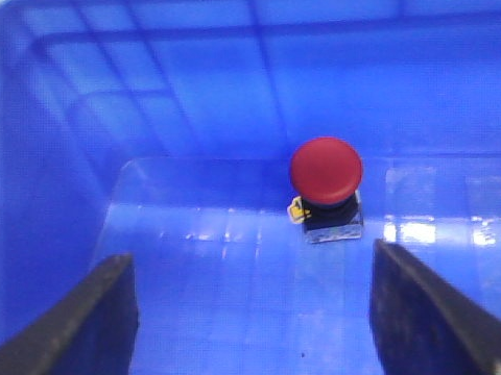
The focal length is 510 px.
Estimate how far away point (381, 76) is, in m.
0.27
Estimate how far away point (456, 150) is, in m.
0.32
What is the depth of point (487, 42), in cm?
24.1
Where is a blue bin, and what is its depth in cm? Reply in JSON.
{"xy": [102, 114], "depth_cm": 33.5}
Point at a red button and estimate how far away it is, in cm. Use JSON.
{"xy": [325, 168], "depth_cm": 26.1}
